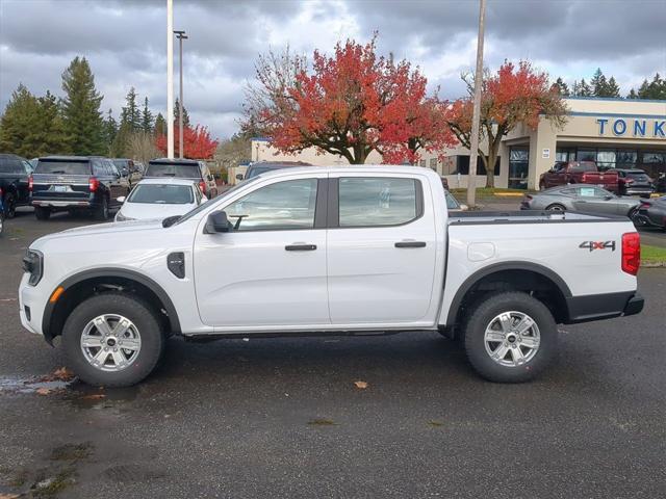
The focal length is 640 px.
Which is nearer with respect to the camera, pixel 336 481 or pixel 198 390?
pixel 336 481

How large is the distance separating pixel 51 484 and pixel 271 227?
8.36 feet

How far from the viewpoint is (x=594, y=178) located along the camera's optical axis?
3180 centimetres

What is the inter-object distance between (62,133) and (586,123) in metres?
48.4

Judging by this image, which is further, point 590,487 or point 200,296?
point 200,296

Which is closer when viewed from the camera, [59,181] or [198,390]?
[198,390]

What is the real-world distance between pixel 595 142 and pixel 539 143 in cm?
415

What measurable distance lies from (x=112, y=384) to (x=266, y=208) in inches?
77.0

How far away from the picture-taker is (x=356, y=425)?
4711 millimetres

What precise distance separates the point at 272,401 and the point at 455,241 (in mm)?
2025

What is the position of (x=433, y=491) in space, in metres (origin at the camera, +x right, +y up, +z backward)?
(0.59, -1.41, -3.75)

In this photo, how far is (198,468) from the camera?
4.01m

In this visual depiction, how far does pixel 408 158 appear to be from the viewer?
1077 inches

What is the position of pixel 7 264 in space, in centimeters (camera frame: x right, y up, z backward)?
(-593, -28, -1173)

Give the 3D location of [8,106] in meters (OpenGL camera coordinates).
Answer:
(-31.27, 13.80, -62.03)

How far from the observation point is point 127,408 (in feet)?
16.4

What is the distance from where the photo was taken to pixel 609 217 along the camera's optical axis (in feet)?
19.3

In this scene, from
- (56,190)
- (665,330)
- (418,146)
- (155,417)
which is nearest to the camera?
(155,417)

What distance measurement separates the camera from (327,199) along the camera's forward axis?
552 cm

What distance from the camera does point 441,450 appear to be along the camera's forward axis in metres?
4.30

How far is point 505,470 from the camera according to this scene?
4031 mm

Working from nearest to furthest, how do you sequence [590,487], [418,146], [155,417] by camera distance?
[590,487] < [155,417] < [418,146]

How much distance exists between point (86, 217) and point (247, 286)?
1689cm
